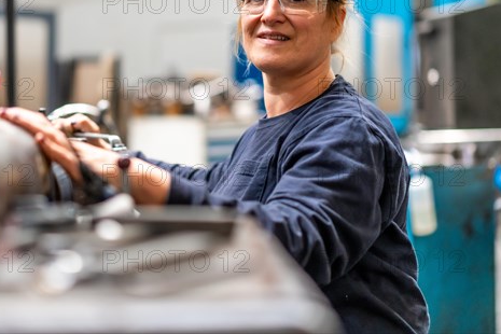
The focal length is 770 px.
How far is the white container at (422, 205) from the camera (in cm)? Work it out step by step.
Edge pixels: (419, 173), (425, 236)
Real span ~ 19.7 cm
Span in pixels = sqrt((425 - 419)**2 + (236 - 173)**2) = 63 px
Distance = focal length * real span / span in pixels = 770 * 19.7 / 63 = 240.8 cm
